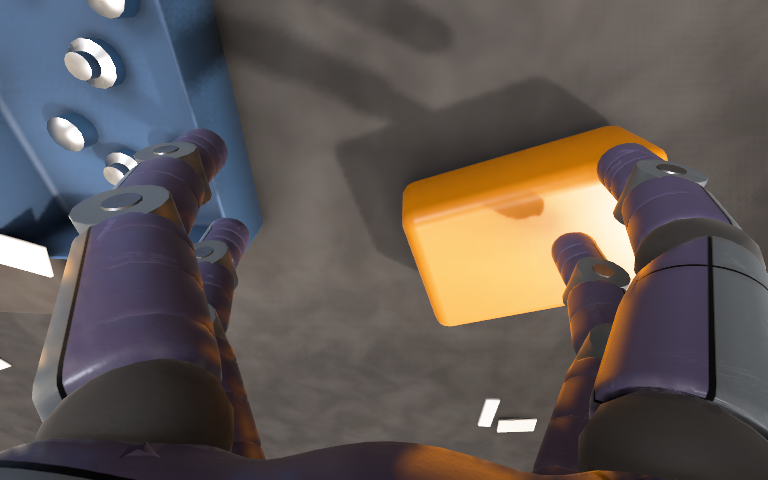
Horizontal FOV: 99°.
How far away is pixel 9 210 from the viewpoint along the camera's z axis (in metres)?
0.22

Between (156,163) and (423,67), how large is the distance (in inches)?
5.89

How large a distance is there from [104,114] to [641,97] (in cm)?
33.4

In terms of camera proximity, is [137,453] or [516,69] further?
[516,69]

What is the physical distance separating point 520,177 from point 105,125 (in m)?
0.27

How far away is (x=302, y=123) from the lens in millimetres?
213

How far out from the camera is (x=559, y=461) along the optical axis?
0.253ft

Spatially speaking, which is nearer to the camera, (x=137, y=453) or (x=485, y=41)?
(x=137, y=453)

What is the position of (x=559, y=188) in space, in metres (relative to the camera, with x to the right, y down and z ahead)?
(0.091, -0.027, 0.171)

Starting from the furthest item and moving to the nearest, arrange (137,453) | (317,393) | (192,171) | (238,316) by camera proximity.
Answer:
1. (317,393)
2. (238,316)
3. (192,171)
4. (137,453)

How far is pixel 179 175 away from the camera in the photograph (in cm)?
10.2

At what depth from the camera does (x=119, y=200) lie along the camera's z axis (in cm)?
8.2

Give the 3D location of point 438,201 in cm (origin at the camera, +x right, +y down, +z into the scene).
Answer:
(3.1, -2.2, 18.9)

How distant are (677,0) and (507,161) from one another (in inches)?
4.32

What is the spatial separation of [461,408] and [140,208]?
0.41 m

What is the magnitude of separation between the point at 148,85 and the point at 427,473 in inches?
10.04

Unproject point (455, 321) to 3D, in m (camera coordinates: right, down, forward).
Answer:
(0.050, 0.057, 0.229)

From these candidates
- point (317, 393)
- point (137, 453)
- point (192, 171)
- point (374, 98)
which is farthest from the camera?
point (317, 393)

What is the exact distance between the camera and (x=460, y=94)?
7.78 inches

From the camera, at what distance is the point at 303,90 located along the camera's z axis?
0.20 metres

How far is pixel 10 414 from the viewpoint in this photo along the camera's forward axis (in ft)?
1.53

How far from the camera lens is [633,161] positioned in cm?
11.8

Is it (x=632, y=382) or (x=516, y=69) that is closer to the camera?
(x=632, y=382)
